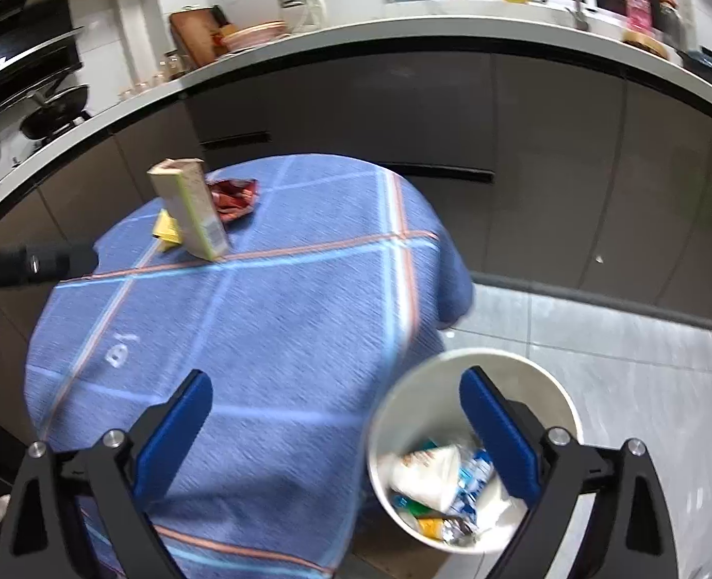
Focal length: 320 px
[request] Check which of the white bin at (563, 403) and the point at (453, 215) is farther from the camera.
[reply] point at (453, 215)
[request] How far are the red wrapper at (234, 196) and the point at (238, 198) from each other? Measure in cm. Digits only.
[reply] 0.7
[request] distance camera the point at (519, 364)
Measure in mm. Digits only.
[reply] 277
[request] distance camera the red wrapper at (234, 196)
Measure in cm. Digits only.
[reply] 37.2
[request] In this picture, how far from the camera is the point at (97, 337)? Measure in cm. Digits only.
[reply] 24.8
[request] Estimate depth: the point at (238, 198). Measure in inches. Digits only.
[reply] 14.6
